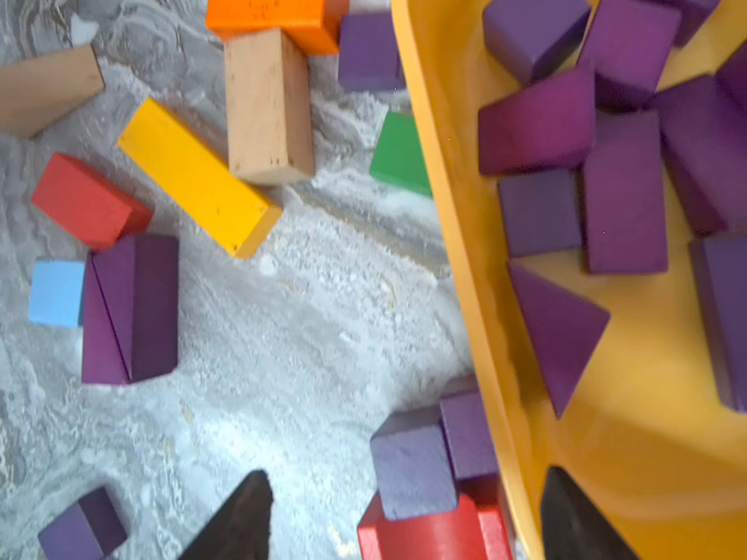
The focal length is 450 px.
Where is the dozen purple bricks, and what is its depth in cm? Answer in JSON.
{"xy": [621, 190], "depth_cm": 17.2}
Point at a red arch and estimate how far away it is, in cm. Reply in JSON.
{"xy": [435, 545], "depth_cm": 17.9}
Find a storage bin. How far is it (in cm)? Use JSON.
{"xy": [656, 469], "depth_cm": 17.6}
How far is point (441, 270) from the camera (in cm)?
20.5
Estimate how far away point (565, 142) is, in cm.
16.2
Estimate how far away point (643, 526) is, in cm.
16.9
